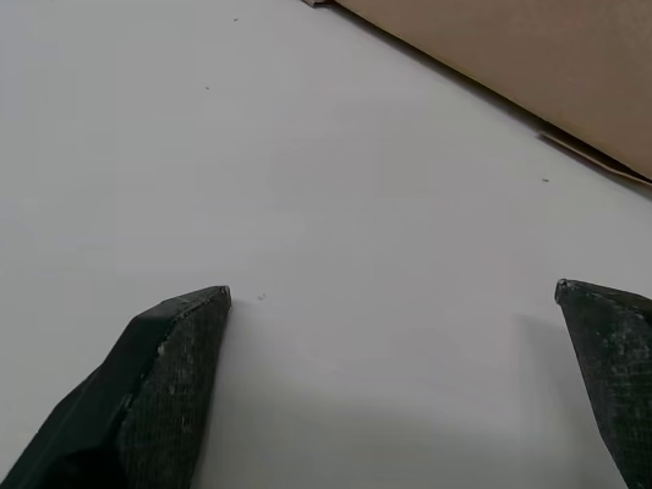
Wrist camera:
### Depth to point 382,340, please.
about 4.3 inches

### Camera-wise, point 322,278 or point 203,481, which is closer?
point 203,481

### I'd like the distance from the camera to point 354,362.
about 4.1 inches

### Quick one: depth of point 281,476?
about 3.5 inches

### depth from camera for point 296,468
about 3.5 inches

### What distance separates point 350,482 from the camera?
about 3.5 inches

